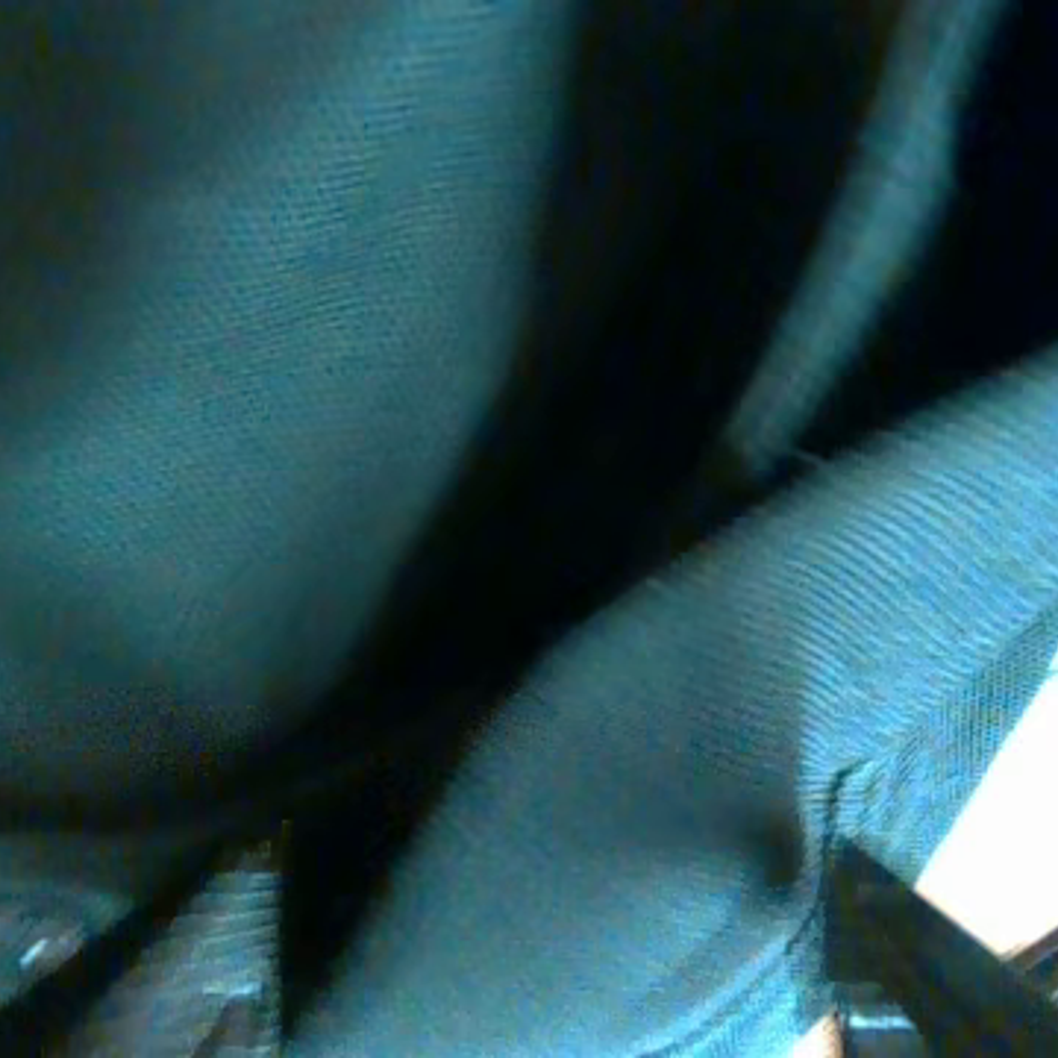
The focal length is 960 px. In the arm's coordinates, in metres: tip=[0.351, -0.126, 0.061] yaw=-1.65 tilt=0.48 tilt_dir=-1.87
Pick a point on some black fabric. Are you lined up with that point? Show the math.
Black fabric: pixel (477, 424)
Going straight down, the gripper lands at: (377, 586)
Offset right in the picture ≈ 0.017 m
Offset up in the picture ≈ 0.020 m
Picture right, in the arm's axes = (cos(yaw), sin(yaw)) = (cos(-1.65), sin(-1.65)) = (-0.079, -0.997)
Picture up, in the arm's axes = (-sin(yaw), cos(yaw)) = (0.997, -0.079)
Move = offset right × picture right + offset up × picture up = 0.017 × (-0.079, -0.997) + 0.020 × (0.997, -0.079) = (0.019, -0.019) m
Goal = tip + move = (0.351, -0.126) + (0.019, -0.019) = (0.370, -0.145) m
Length of the move = √(0.019² + (-0.019)²) = 0.027 m
Lined up (within 0.02 m)? 0.027 ≥ 0.02, so no
